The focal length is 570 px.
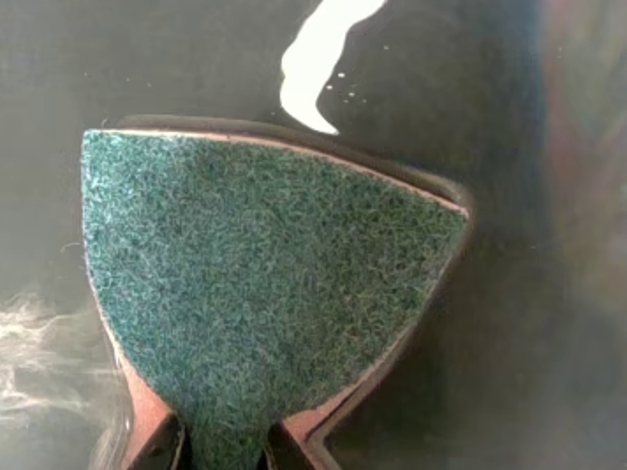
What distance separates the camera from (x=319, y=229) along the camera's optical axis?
8.3 centimetres

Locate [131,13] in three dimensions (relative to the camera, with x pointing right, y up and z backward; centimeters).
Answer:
(-3.2, 3.9, -9.8)

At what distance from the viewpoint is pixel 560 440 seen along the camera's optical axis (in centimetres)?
10.8

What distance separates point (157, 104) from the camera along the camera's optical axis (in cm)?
10.0

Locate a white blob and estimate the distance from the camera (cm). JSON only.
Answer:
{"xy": [330, 46], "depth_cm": 9.9}

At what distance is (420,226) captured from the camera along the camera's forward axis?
0.087m

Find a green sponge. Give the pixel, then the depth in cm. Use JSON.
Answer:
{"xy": [261, 257], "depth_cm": 8.2}

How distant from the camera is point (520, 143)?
102mm

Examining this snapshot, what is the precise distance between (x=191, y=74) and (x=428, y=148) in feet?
0.142

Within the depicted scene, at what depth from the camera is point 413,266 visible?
87mm

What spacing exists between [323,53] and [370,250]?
37mm

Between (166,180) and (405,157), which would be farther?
(405,157)

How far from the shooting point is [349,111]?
10.1 cm

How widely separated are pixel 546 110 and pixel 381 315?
0.150 feet

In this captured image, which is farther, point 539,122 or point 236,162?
point 539,122

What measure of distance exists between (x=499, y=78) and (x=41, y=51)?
0.080 meters

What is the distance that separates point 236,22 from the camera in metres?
0.098

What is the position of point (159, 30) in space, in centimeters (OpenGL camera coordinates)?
(-2.7, 3.6, -9.8)
